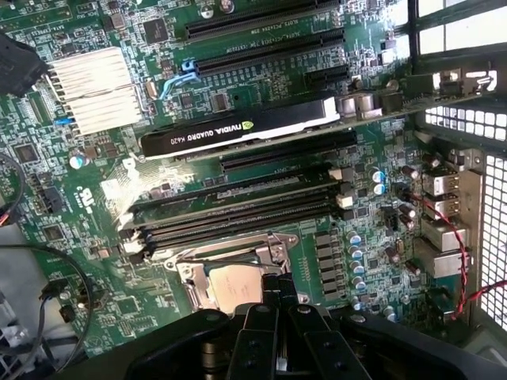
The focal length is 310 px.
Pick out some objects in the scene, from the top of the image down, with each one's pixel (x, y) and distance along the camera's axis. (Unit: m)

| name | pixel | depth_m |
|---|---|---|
| silver heatsink | [97, 89] | 0.185 |
| black cable | [18, 169] | 0.197 |
| green motherboard | [96, 198] | 0.218 |
| black cable | [66, 258] | 0.215 |
| black cable | [32, 353] | 0.245 |

